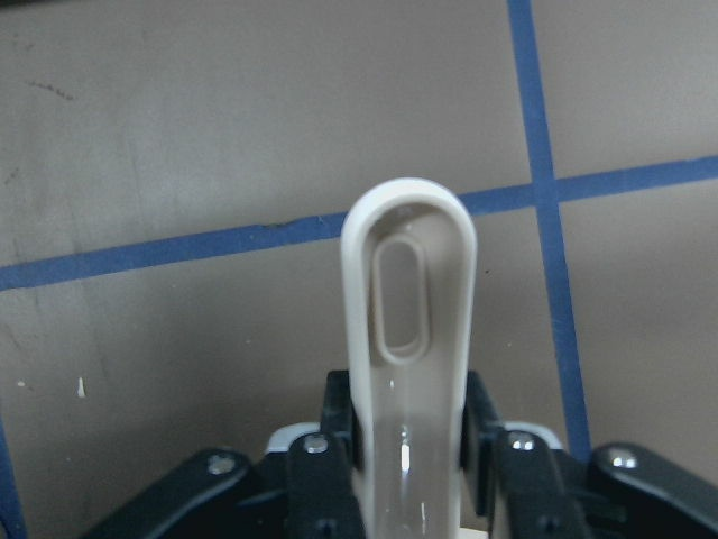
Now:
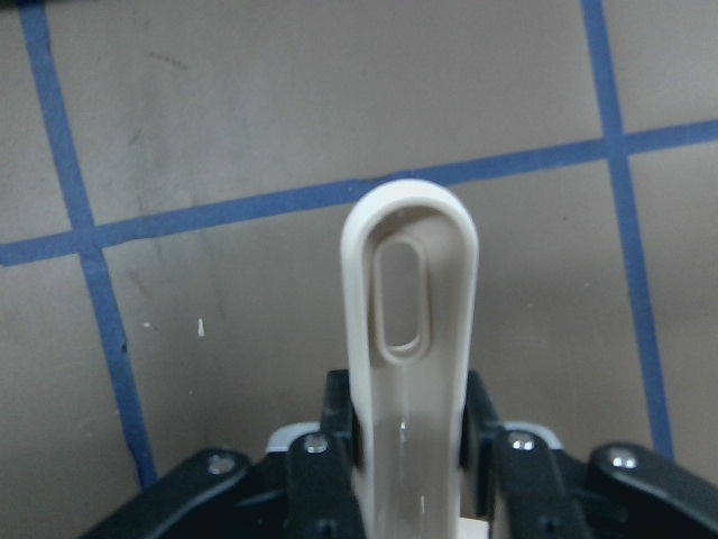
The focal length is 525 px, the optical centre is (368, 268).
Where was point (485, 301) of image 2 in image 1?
hidden
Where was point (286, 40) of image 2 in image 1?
[182, 72]
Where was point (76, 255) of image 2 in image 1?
out of view
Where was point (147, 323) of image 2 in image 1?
[21, 382]
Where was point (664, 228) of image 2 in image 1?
[599, 283]
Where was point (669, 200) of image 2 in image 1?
[604, 252]
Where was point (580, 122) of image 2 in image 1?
[507, 166]
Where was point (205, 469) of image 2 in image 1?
on the gripper
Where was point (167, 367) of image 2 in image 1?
[43, 431]
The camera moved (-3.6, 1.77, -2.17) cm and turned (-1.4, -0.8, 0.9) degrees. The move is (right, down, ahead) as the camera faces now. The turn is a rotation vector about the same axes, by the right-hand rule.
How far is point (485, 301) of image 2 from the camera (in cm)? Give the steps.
Same point in image 1: hidden, so can't triangulate
Estimated depth: about 23.8 cm
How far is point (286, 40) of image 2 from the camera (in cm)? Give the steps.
Same point in image 1: (182, 72)
Lens distortion: small
With the camera's turn undone = (182, 72) rotated by (1.4, 0.8, -0.9) degrees = (185, 61)
Shift in x = 185 - 286 = -101 px
Pixels from centre = 185 - 368 = -183 px
Depth = (focal length * move right - pixels from centre * move ahead) / shift = (525 * (-3.6) - (-183) * (-2.17)) / (-101) = (-1890 - 397.11) / (-101) = -2287.11 / (-101) = 22.6 cm
